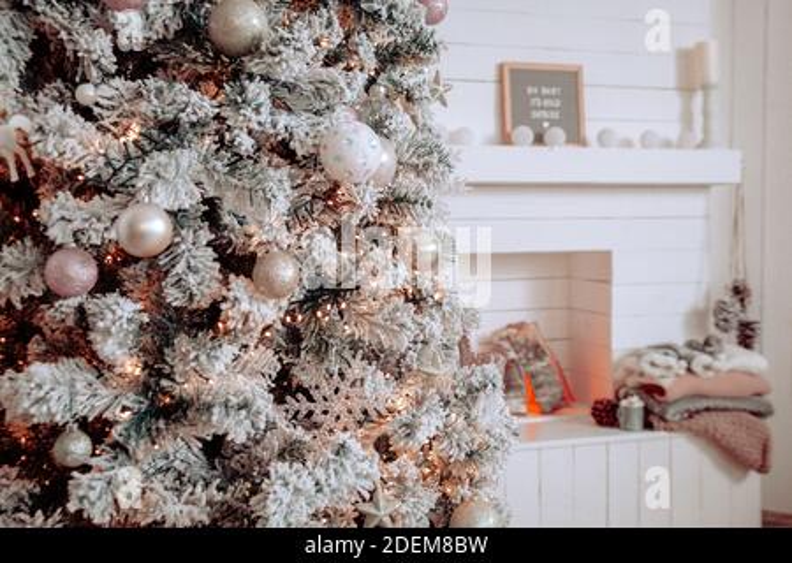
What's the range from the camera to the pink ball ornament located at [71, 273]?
Roughly 2.10 m from the viewpoint.
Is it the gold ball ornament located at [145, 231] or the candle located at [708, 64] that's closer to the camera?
The gold ball ornament is closest.
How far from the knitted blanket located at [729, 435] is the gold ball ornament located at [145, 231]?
About 1.91 m apart.
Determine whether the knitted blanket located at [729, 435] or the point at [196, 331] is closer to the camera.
Should be the point at [196, 331].
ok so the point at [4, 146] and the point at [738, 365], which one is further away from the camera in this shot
The point at [738, 365].
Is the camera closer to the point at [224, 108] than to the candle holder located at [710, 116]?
Yes.
